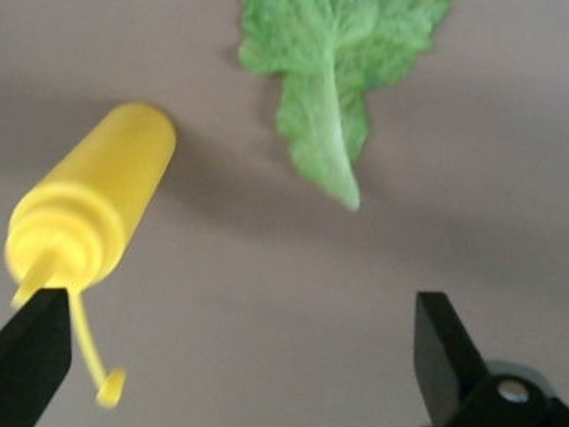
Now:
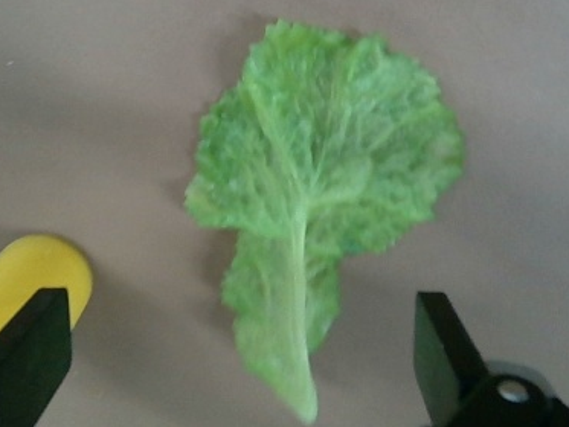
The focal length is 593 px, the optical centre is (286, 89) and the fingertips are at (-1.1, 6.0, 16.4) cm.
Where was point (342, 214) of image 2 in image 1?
[362, 55]
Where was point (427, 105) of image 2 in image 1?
out of view
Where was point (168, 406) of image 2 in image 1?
[247, 227]
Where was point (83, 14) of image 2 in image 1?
out of view
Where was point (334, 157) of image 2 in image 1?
[349, 7]
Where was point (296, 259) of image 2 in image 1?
[329, 88]
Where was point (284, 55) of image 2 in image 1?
out of view
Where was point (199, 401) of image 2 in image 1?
[269, 221]
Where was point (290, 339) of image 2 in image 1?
[333, 148]
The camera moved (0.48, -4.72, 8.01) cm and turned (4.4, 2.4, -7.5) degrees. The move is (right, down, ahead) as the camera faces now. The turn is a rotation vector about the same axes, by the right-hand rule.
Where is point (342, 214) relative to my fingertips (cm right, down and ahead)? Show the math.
In image 1: (362, 55)
Lens distortion: small
With the camera's turn undone = (362, 55) rotated by (-4.4, -2.4, 7.5) degrees = (338, 109)
Disparity in y = 109 - 214 = -105 px
Pixels from centre = 109 - 89 = 20 px
Depth = (focal length × move down - pixels from centre × move ahead) / disparity = (593 × (-4.72) - 20 × 8.01) / (-105) = (-2798.96 - 160.2) / (-105) = -2959.16 / (-105) = 28.2 cm
Right of the camera = (x - centre x) × depth / focal length = (342 - 286) × 28.2 / 593 = 2.7 cm
Down from the camera = (y - centre y) × depth / focal length = (214 - 89) × 28.2 / 593 = 5.9 cm
From the fingertips = (right, down, depth) - fingertips = (2.7, 5.9, 28.2) - (-1.1, 6.0, 16.4) = (3.8, -0.1, 11.8) cm
Between the fingers? no
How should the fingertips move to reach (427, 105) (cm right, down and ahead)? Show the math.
In image 1: out of view, so can't triangulate
Depth ≈ 26.8 cm
Right of the camera = (x - centre x) × depth / focal length = (427 - 286) × 26.8 / 593 = 6.4 cm
Down from the camera = (y - centre y) × depth / focal length = (105 - 89) × 26.8 / 593 = 0.7 cm
From the fingertips = (right, down, depth) - fingertips = (6.4, 0.7, 26.8) - (-1.1, 6.0, 16.4) = (7.5, -5.3, 10.4) cm
Between the fingers? no
